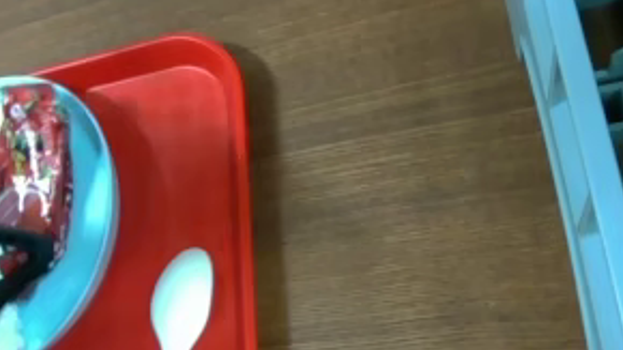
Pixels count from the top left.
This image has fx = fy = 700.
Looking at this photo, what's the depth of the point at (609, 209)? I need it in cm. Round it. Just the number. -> 21
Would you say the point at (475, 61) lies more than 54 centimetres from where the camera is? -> nope
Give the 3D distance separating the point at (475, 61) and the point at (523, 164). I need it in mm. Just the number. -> 59
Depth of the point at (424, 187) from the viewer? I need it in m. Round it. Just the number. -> 0.34
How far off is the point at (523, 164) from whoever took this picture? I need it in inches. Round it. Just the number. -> 13
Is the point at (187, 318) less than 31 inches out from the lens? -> yep
